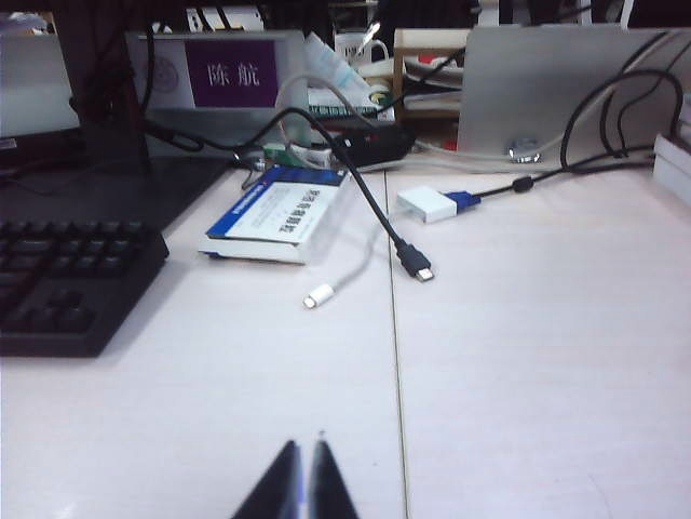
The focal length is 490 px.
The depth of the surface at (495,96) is 60.7 cm.
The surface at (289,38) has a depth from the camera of 59.0 cm.
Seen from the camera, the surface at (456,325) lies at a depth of 35.2 cm.
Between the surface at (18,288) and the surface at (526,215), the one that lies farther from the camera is the surface at (526,215).
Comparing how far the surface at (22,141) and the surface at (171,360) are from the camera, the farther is the surface at (22,141).
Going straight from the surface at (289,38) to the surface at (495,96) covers 25.9 cm.
